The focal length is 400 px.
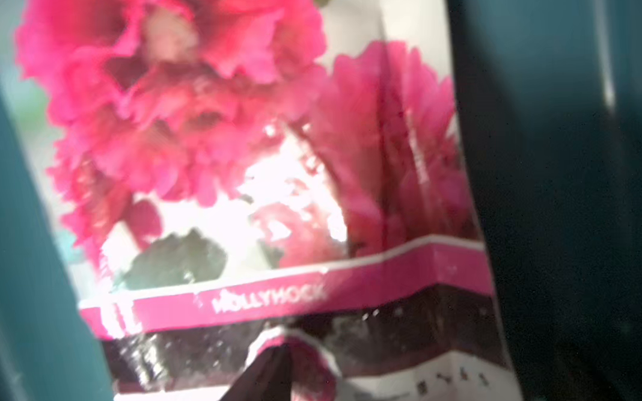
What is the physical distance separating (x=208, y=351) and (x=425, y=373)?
5.5 centimetres

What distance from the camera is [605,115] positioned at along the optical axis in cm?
7.6

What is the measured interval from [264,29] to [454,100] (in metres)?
0.04

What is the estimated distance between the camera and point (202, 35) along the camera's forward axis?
0.09 m

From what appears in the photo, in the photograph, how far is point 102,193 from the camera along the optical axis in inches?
4.41

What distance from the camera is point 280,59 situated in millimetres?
88

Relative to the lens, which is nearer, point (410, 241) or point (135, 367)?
point (410, 241)

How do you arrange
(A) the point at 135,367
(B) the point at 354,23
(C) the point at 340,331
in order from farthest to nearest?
(A) the point at 135,367 > (C) the point at 340,331 > (B) the point at 354,23

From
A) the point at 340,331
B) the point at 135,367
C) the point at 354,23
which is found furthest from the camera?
the point at 135,367

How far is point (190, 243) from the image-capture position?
0.364 feet

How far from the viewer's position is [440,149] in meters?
0.09

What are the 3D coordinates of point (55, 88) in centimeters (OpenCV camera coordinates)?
(-5.9, -2.5, 10.5)

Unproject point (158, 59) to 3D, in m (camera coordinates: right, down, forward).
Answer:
(-0.034, -0.029, 0.094)

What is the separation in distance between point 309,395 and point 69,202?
7.3cm

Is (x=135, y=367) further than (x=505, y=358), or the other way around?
(x=135, y=367)

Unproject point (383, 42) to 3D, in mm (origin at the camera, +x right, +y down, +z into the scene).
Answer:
(14, -32, 84)

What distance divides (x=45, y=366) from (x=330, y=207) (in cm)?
9.4

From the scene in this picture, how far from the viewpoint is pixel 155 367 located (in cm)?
12.3

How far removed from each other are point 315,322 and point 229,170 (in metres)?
0.04

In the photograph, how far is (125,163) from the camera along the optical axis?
10.6 centimetres

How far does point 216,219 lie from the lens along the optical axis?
0.11 meters

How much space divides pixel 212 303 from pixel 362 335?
0.127ft
